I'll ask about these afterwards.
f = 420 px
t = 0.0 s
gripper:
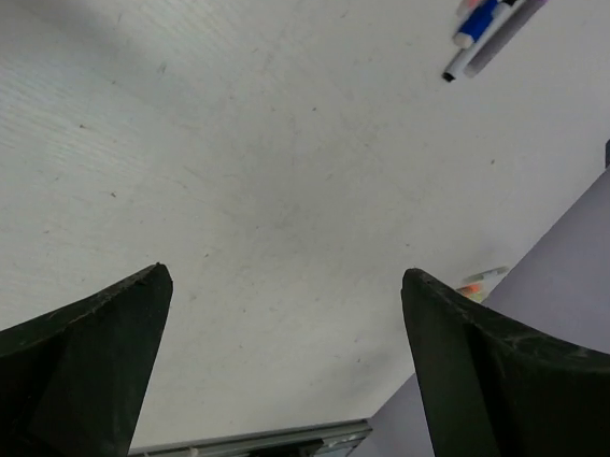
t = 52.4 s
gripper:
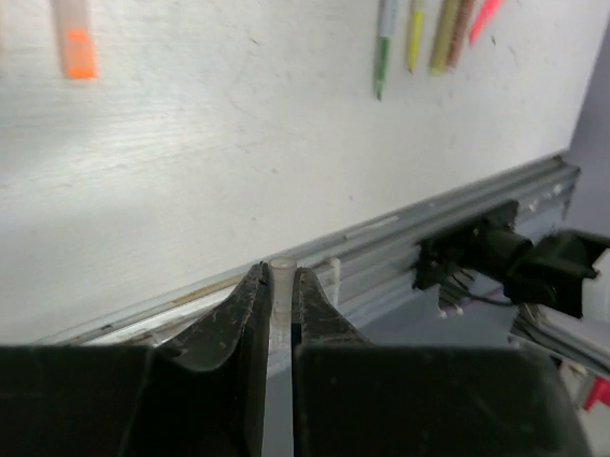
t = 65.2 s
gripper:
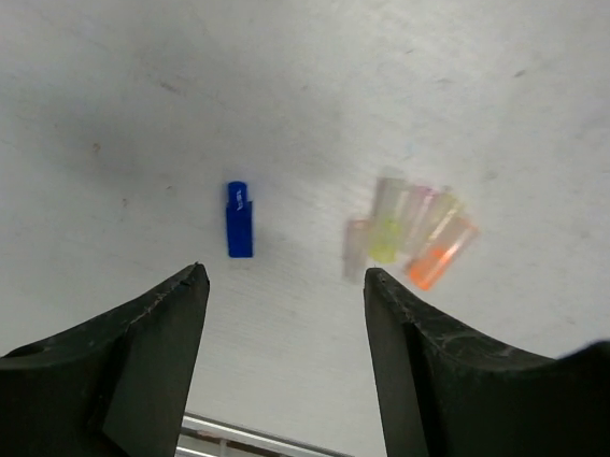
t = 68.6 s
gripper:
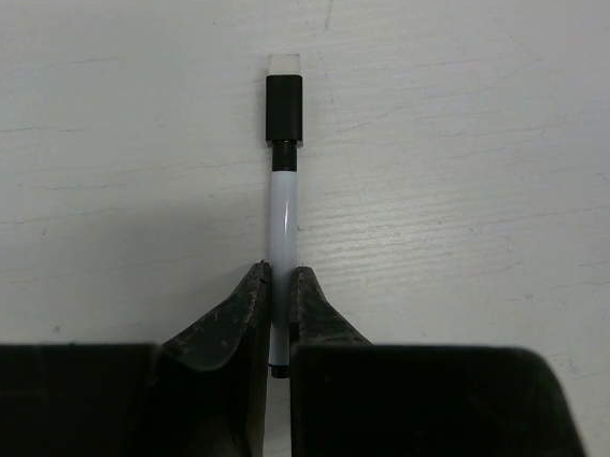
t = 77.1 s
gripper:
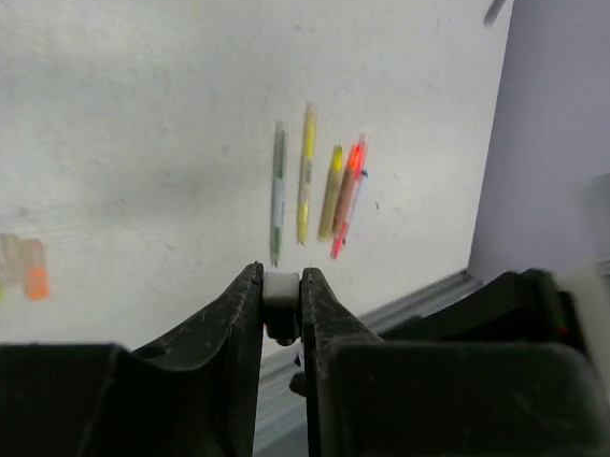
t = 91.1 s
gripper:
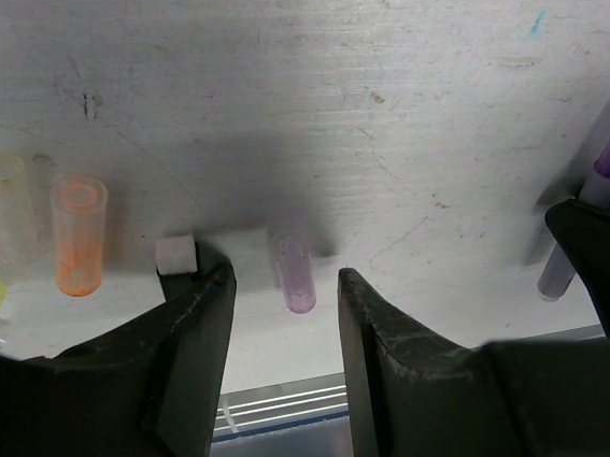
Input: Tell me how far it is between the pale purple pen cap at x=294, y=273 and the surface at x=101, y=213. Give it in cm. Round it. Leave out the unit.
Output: 7
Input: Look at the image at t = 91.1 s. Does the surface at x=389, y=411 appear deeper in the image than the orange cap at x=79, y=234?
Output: No
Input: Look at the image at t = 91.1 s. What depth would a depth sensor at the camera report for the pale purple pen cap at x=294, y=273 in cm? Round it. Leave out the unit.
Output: 16
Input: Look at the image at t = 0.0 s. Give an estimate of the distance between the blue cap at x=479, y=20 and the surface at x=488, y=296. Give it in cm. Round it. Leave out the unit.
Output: 67
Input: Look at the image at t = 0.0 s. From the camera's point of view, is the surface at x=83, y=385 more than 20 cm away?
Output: No
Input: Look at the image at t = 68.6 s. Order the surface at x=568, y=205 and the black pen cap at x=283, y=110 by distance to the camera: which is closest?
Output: black pen cap at x=283, y=110
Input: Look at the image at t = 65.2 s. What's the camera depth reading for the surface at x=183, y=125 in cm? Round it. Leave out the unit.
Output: 17
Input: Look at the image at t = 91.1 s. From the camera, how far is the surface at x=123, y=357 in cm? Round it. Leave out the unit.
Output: 7
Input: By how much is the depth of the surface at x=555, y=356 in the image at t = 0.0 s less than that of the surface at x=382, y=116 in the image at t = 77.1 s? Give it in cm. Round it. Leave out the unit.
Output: 42
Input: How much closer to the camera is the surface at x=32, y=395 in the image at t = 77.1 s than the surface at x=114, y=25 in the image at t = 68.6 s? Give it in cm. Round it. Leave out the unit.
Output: 12
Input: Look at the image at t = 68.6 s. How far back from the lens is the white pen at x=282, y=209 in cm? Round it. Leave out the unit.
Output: 15
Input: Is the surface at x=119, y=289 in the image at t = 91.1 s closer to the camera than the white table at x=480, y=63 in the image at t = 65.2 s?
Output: Yes
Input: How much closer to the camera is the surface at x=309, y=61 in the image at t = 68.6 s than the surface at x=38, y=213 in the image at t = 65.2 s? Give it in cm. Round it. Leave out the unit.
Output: 3
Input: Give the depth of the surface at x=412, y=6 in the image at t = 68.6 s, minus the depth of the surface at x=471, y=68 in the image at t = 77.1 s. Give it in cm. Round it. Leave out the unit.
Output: -42
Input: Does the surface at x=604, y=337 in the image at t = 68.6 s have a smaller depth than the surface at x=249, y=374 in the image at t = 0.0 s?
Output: Yes
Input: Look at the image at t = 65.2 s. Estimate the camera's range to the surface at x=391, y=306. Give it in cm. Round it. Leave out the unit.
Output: 11
